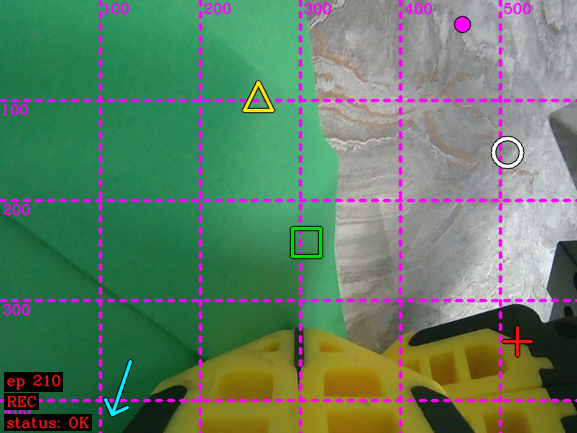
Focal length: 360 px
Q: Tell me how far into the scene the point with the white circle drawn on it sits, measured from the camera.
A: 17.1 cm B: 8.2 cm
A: A: 17.1 cm
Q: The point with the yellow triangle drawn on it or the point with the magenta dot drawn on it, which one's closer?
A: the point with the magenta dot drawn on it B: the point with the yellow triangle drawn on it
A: B: the point with the yellow triangle drawn on it
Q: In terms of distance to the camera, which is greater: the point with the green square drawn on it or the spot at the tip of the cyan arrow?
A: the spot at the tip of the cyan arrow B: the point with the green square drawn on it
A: B: the point with the green square drawn on it
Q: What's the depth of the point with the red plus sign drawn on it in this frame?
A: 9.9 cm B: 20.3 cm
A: A: 9.9 cm
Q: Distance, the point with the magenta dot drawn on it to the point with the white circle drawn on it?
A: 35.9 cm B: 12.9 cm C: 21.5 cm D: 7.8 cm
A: D: 7.8 cm
